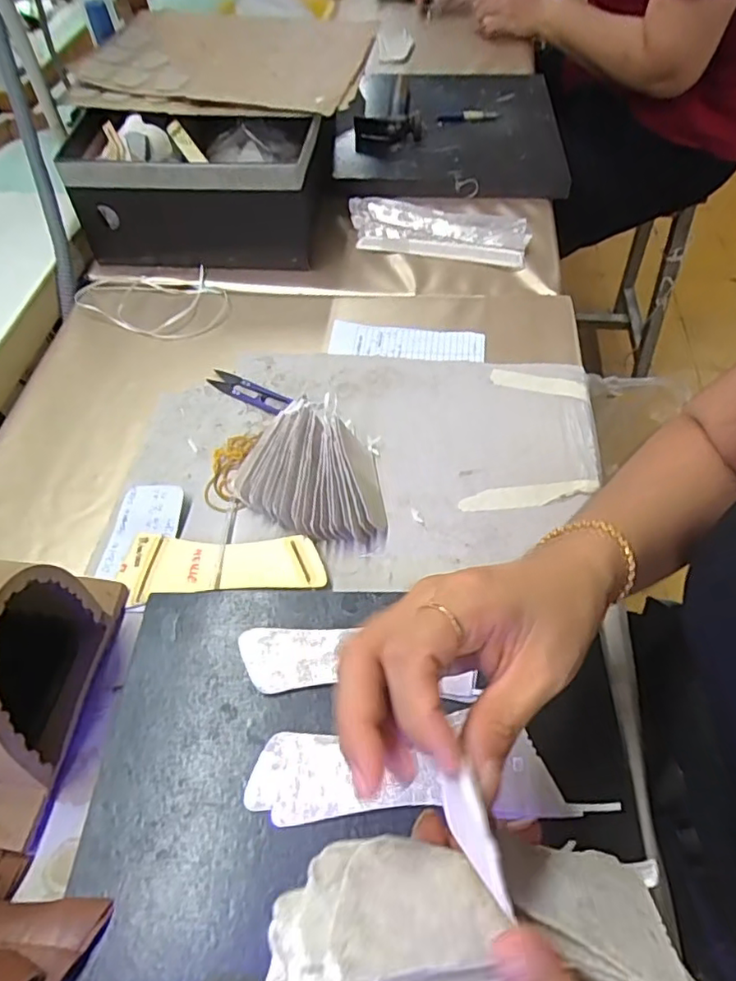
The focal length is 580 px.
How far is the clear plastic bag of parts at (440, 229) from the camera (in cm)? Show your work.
Edges: (350, 220), (529, 244)
True size ~ 20.6 cm
Apparent size = sqrt((529 - 350)**2 + (244 - 220)**2) = 181 px
Depth = focal length * true size / apparent size = 580 * 20.6 / 181 = 66.0 cm
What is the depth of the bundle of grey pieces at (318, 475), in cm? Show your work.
Edges: (232, 484), (380, 484)
True size ~ 11.3 cm
Apparent size = 380 - 232 = 148 px
Depth = focal length * true size / apparent size = 580 * 11.3 / 148 = 44.3 cm
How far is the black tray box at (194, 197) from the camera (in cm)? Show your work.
Edges: (55, 162), (331, 172)
True size ~ 30.3 cm
Apparent size = sqrt((331 - 55)**2 + (172 - 162)**2) = 276 px
Depth = focal length * true size / apparent size = 580 * 30.3 / 276 = 63.7 cm
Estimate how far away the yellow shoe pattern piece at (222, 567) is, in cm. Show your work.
Edges: (115, 576), (321, 557)
True size ~ 15.5 cm
Apparent size = sqrt((321 - 115)**2 + (576 - 557)**2) = 207 px
Depth = focal length * true size / apparent size = 580 * 15.5 / 207 = 43.4 cm
